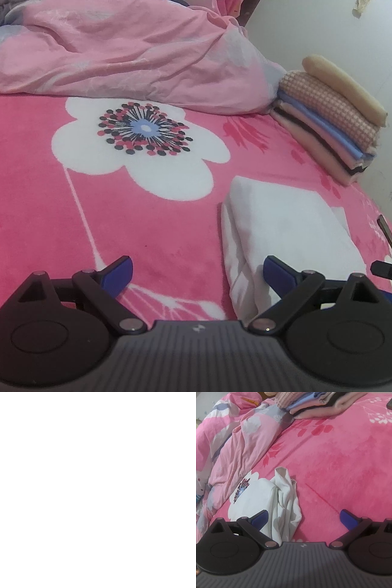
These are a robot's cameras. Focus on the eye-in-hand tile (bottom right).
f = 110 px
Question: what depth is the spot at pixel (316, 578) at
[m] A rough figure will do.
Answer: About 0.04 m

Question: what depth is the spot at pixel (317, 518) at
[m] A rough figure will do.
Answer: About 0.15 m

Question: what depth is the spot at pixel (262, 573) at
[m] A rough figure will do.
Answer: About 0.04 m

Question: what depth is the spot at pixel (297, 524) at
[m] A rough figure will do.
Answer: About 0.17 m

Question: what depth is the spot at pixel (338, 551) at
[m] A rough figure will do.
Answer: About 0.05 m

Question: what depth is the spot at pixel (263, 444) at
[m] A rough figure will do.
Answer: About 0.45 m

